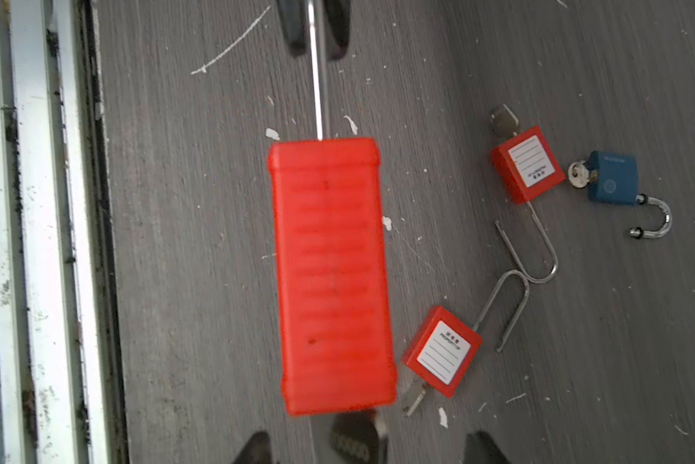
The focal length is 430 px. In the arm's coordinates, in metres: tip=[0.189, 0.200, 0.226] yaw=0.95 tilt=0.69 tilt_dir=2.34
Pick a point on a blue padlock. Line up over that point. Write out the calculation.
Blue padlock: pixel (608, 173)
Spot straight below the gripper: (325, 347)
Error right in the picture ≈ 0.222 m
Error up in the picture ≈ 0.121 m
Picture right, in the arm's axes = (cos(yaw), sin(yaw)) = (cos(0.95), sin(0.95)) = (0.582, 0.813)
Picture up, in the arm's axes = (-sin(yaw), cos(yaw)) = (-0.813, 0.582)
Move = error right · picture right + error up · picture up = 0.222 · (0.582, 0.813) + 0.121 · (-0.813, 0.582) = (0.031, 0.251) m
Goal = tip + move = (0.189, 0.200) + (0.031, 0.251) = (0.220, 0.451) m
Length of the move = √(0.031² + 0.251²) = 0.253 m
Lined up to begin with (within 0.02 m)? 0.253 ≥ 0.02, so no
